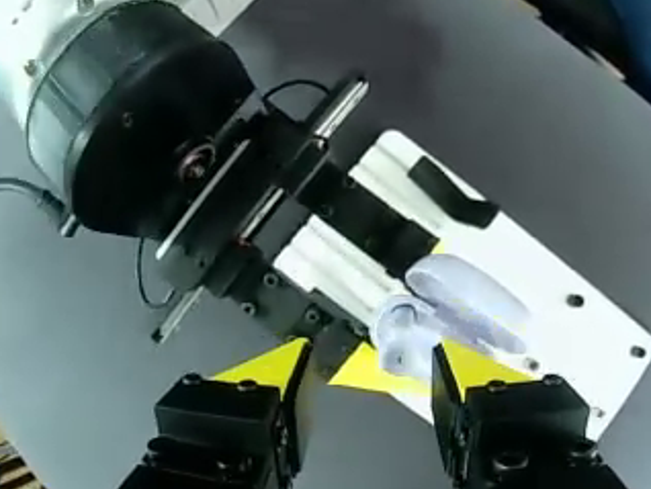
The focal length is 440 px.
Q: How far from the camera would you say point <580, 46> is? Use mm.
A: 676 millimetres.
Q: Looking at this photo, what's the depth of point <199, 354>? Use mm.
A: 330 millimetres.
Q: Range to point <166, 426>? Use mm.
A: 87 millimetres.
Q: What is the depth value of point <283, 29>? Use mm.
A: 352 millimetres.
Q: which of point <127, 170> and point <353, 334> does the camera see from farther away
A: Point <353, 334>.
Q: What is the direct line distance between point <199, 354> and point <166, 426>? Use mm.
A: 257 millimetres.
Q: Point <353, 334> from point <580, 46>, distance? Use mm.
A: 825 millimetres.
